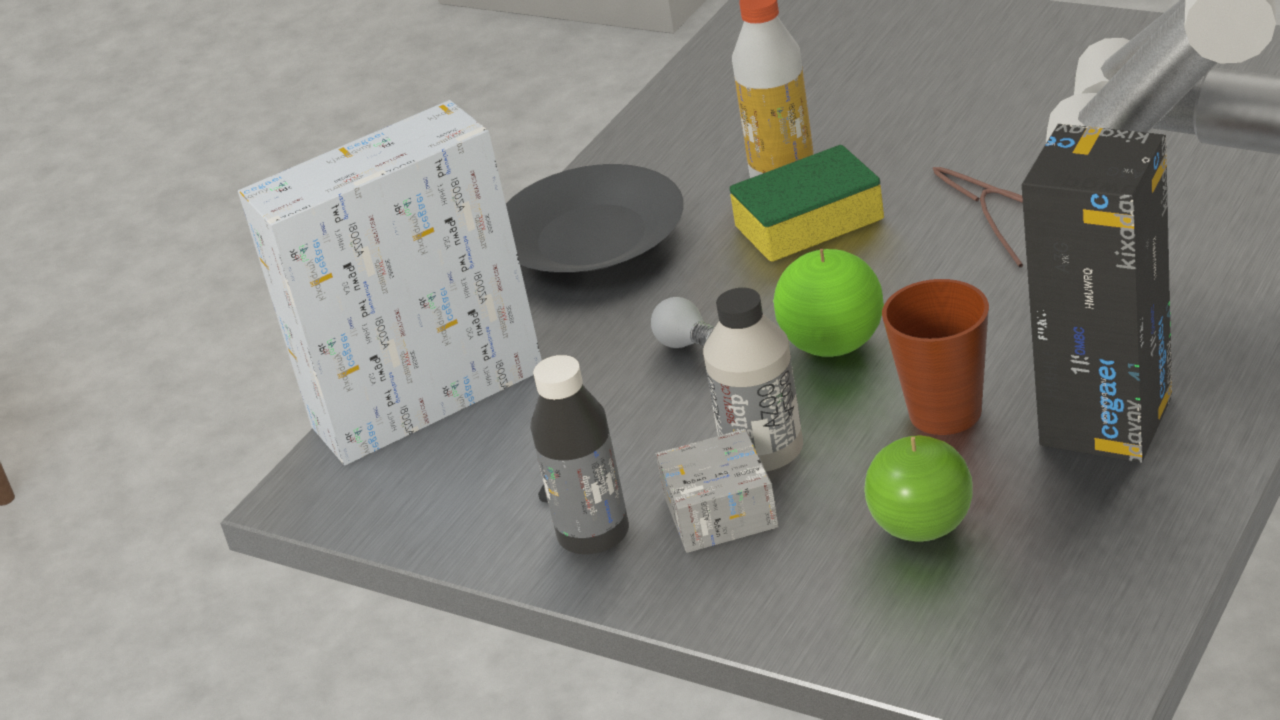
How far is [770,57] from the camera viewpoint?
1.773m

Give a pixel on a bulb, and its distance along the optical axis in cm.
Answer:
(679, 323), 165.9 cm

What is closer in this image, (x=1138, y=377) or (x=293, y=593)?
(x=1138, y=377)

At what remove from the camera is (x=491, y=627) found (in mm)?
2772

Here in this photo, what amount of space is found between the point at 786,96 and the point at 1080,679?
619 millimetres

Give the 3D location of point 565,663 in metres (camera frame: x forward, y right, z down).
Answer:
(2.699, -0.090, 0.366)

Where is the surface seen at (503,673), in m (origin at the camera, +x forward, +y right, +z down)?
(2.702, -0.165, 0.379)

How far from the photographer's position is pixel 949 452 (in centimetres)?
144.4

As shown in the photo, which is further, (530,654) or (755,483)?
(530,654)

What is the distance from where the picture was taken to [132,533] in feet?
9.971

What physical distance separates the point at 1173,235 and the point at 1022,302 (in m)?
0.137

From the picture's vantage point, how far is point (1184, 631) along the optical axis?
4.477ft

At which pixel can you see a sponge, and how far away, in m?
(807, 202), 1.746 m

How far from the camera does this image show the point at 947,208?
1778mm

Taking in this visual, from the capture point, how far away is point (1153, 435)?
1.513 meters

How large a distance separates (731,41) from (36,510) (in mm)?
1493

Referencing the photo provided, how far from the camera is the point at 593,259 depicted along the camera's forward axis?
70.59 inches

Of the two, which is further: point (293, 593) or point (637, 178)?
point (293, 593)

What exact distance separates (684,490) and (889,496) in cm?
14.0
